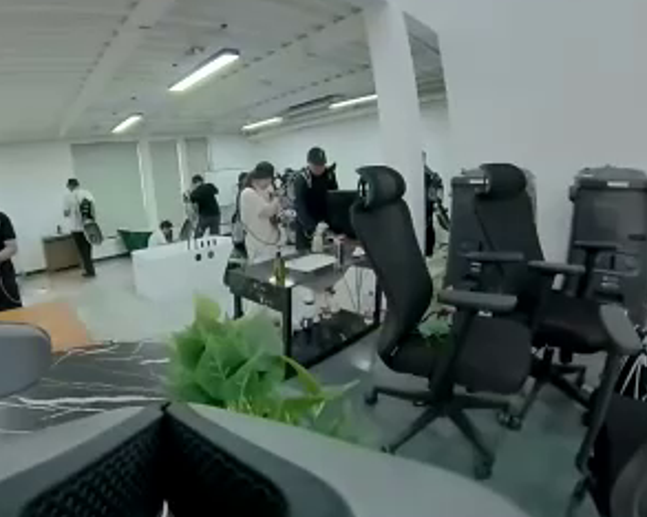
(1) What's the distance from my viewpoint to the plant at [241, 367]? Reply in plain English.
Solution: Around 0.34m.
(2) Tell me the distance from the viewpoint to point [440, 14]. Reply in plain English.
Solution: Somewhere near 2.89m.
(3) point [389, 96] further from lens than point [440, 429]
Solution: Yes.
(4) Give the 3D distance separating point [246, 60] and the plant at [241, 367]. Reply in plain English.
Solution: Approximately 4.18m.
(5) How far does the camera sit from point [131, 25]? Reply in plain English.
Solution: That's 1.99m.
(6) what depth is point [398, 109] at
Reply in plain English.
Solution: Maybe 2.56m.
